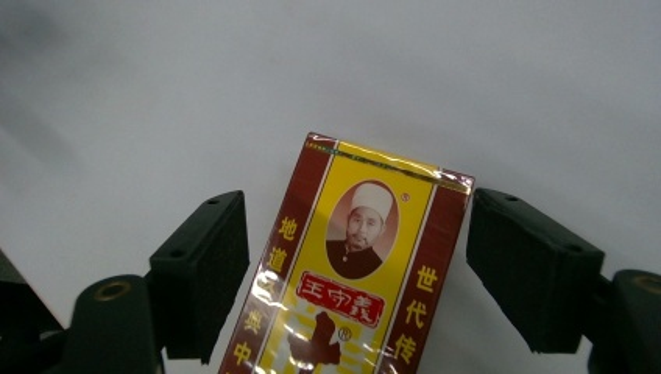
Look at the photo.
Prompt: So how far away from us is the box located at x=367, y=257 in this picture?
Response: 10.8 centimeters

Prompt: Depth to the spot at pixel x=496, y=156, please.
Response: 13.0 centimeters

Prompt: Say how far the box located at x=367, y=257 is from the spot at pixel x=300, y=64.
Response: 9.6 centimeters

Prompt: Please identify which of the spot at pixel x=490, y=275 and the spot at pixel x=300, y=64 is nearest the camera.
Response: the spot at pixel x=490, y=275

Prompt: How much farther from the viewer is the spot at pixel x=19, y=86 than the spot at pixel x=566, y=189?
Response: 6.8 centimeters

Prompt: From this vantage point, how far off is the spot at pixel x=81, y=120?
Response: 17.7 centimeters

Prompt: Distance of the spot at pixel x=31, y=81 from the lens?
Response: 19.0 centimeters

